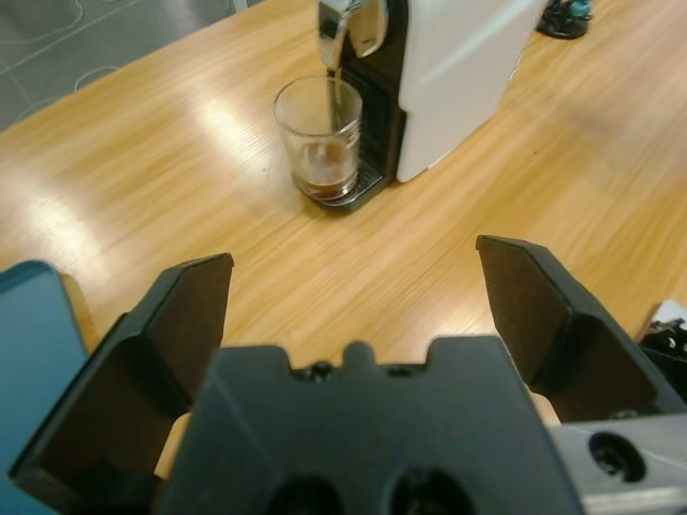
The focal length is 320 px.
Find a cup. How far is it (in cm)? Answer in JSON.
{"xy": [318, 109], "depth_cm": 30.3}
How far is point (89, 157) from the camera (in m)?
0.38
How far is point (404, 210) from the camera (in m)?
0.35
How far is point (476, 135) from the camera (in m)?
0.40
